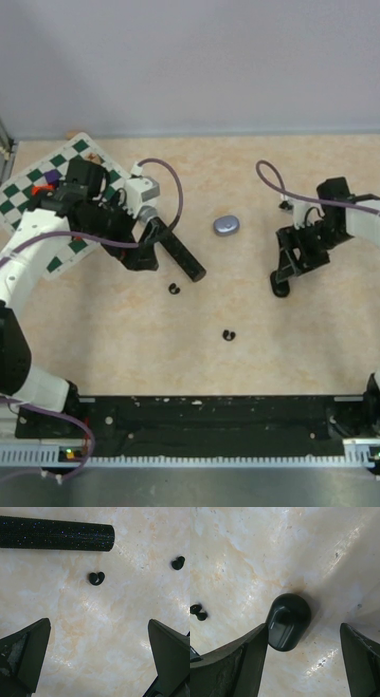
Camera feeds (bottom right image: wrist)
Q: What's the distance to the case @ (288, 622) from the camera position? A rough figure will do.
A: 15 cm
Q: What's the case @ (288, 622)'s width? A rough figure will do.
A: 4 cm
